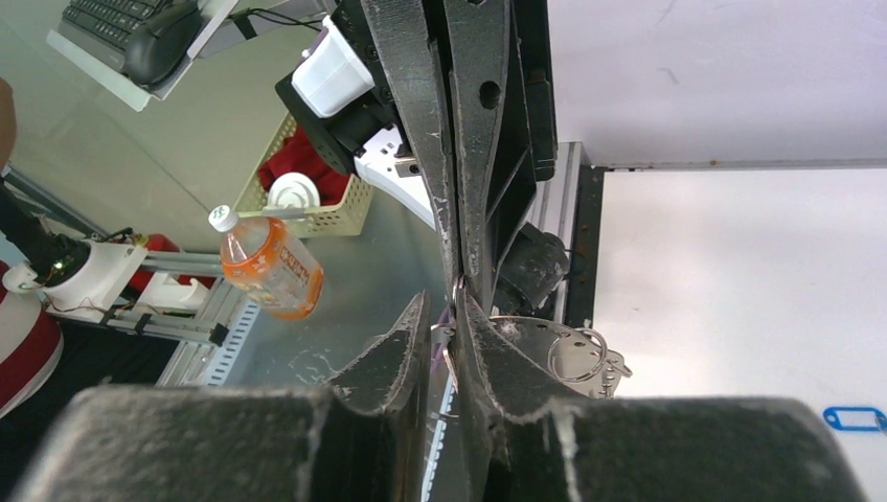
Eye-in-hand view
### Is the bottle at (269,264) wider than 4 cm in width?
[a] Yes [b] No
a

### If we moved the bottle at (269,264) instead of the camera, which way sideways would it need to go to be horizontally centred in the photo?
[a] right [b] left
a

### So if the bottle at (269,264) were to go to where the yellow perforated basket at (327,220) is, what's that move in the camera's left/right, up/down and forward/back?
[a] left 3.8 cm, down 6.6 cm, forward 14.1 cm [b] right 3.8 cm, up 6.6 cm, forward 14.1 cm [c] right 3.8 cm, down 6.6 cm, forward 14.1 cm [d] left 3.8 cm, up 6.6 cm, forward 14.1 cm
b

